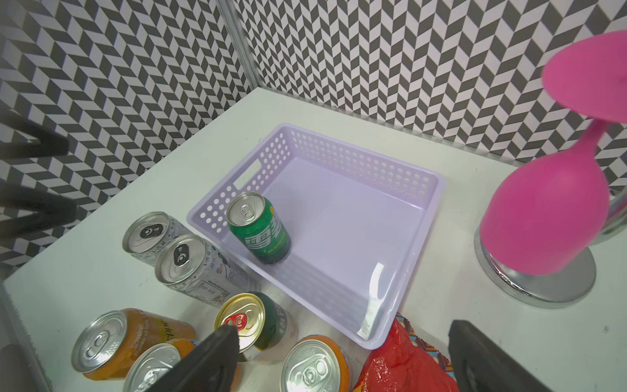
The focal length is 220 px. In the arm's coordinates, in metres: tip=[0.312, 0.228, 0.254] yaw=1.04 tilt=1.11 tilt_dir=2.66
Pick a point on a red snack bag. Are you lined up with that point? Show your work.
Red snack bag: pixel (399, 368)
Where the gripper would land if lowered vertically: (346, 357)
Error right in the image ≈ 0.056 m
Error up in the image ≈ -0.007 m
Image right, in the arm's axes = (cos(yaw), sin(yaw)) = (cos(1.04), sin(1.04)) = (0.506, 0.862)
Image up, in the arm's axes = (-sin(yaw), cos(yaw)) = (-0.862, 0.506)
Move = error right * image right + error up * image up = 0.056 * (0.506, 0.862) + (-0.007) * (-0.862, 0.506) = (0.034, 0.045) m
Goal = tip + move = (0.312, 0.228) + (0.034, 0.045) = (0.346, 0.273) m
Length of the move = sqrt(0.034^2 + 0.045^2) = 0.056 m
Lined up (within 0.02 m)? 0.056 >= 0.02, so no
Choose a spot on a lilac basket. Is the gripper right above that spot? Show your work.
Lilac basket: pixel (356, 202)
Where the gripper would land if lowered vertically: (346, 357)
Error right in the image ≈ 0.028 m
Error up in the image ≈ 0.235 m
Image right, in the arm's axes = (cos(yaw), sin(yaw)) = (cos(1.04), sin(1.04)) = (0.506, 0.862)
Image up, in the arm's axes = (-sin(yaw), cos(yaw)) = (-0.862, 0.506)
Move = error right * image right + error up * image up = 0.028 * (0.506, 0.862) + 0.235 * (-0.862, 0.506) = (-0.188, 0.143) m
Goal = tip + move = (0.312, 0.228) + (-0.188, 0.143) = (0.124, 0.371) m
Length of the move = sqrt((-0.188)^2 + 0.143^2) = 0.236 m
Lined up (within 0.02 m)? 0.236 >= 0.02, so no
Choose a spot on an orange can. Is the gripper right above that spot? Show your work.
Orange can: pixel (116, 338)
Where the gripper would land if lowered vertically: (346, 357)
Error right in the image ≈ -0.236 m
Error up in the image ≈ 0.015 m
Image right, in the arm's axes = (cos(yaw), sin(yaw)) = (cos(1.04), sin(1.04)) = (0.506, 0.862)
Image up, in the arm's axes = (-sin(yaw), cos(yaw)) = (-0.862, 0.506)
Move = error right * image right + error up * image up = -0.236 * (0.506, 0.862) + 0.015 * (-0.862, 0.506) = (-0.132, -0.196) m
Goal = tip + move = (0.312, 0.228) + (-0.132, -0.196) = (0.180, 0.032) m
Length of the move = sqrt((-0.132)^2 + (-0.196)^2) = 0.236 m
Lined up (within 0.02 m)? 0.236 >= 0.02, so no
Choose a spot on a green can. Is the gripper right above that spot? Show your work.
Green can: pixel (255, 225)
Where the gripper would land if lowered vertically: (346, 357)
Error right in the image ≈ -0.115 m
Error up in the image ≈ 0.138 m
Image right, in the arm's axes = (cos(yaw), sin(yaw)) = (cos(1.04), sin(1.04)) = (0.506, 0.862)
Image up, in the arm's axes = (-sin(yaw), cos(yaw)) = (-0.862, 0.506)
Move = error right * image right + error up * image up = -0.115 * (0.506, 0.862) + 0.138 * (-0.862, 0.506) = (-0.177, -0.029) m
Goal = tip + move = (0.312, 0.228) + (-0.177, -0.029) = (0.135, 0.199) m
Length of the move = sqrt((-0.177)^2 + (-0.029)^2) = 0.179 m
Lined up (within 0.02 m)? 0.179 >= 0.02, so no
